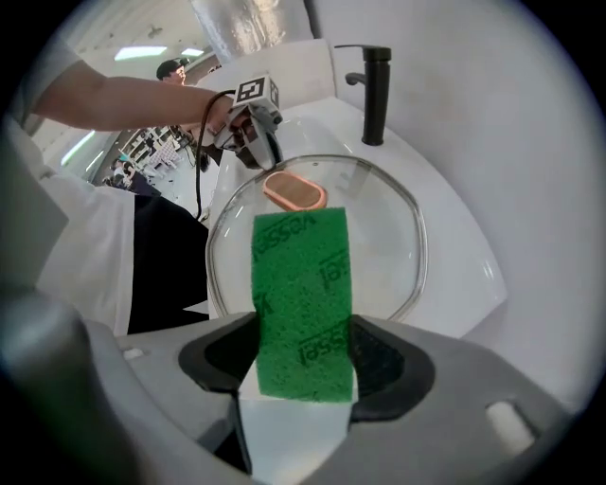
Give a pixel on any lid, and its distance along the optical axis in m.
(380, 236), 0.174 m

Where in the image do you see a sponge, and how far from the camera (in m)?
(304, 303), 0.088 m

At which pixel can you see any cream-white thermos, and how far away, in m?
No cream-white thermos in view, so I can't say.

